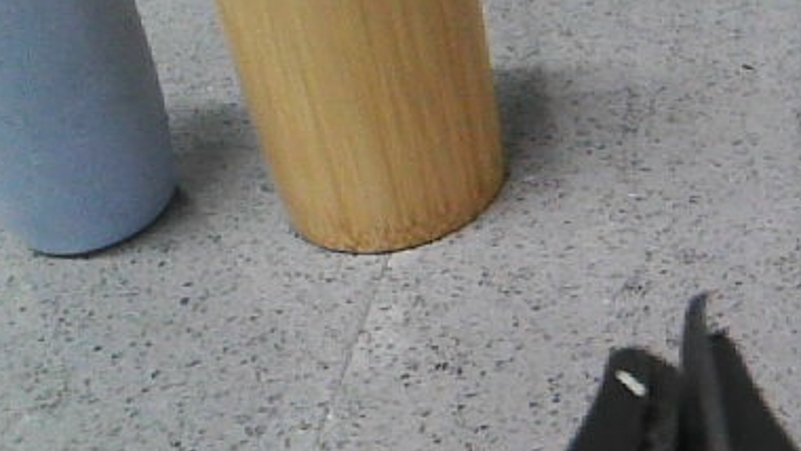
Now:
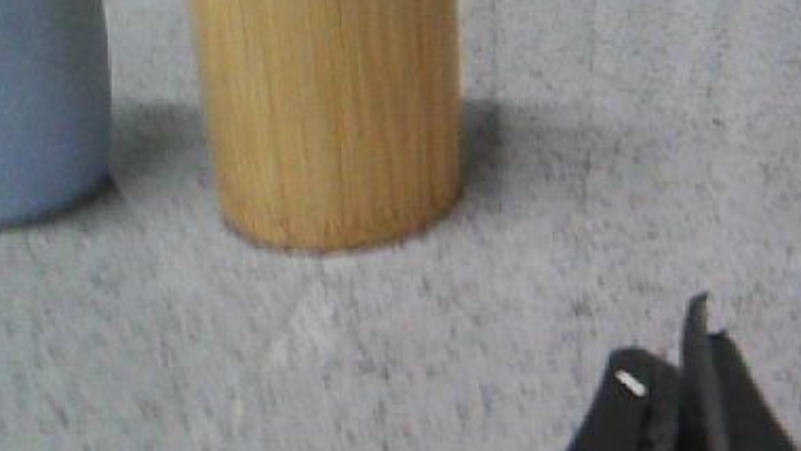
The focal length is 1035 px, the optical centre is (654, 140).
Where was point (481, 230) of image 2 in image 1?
[531, 211]
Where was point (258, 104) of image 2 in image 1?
[306, 126]
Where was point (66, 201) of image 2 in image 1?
[143, 221]
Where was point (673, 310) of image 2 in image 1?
[719, 280]
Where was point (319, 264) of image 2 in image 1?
[384, 263]
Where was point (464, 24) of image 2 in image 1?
out of view
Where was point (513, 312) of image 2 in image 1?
[569, 295]
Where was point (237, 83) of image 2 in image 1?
[283, 109]
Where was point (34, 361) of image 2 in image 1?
[140, 388]
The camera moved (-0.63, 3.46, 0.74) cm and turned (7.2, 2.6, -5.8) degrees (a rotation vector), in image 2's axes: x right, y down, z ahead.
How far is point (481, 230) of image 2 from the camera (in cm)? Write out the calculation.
Match in image 1: (531, 211)
Lens distortion: small
Corrected for the turn = (531, 211) rotated by (-7.2, -2.6, 5.8) degrees = (467, 329)
Disparity in y = 329 − 230 = 99 px
Pixels from centre = 329 − 140 = 189 px
Depth = (focal length × move down − pixels from centre × move ahead) / disparity = (1035 × 3.46 − 189 × 0.74) / 99 = (3581.1 − 139.86) / 99 = 3441.24 / 99 = 34.8 cm
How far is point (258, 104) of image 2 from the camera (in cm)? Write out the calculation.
Match in image 1: (306, 126)
Lens distortion: small
Corrected for the turn = (306, 126) rotated by (-7.2, -2.6, 5.8) degrees = (248, 219)
Disparity in y = 219 − 104 = 115 px
Pixels from centre = 219 − 140 = 79 px
Depth = (focal length × move down − pixels from centre × move ahead) / disparity = (1035 × 3.46 − 79 × 0.74) / 115 = (3581.1 − 58.46) / 115 = 3522.64 / 115 = 30.6 cm
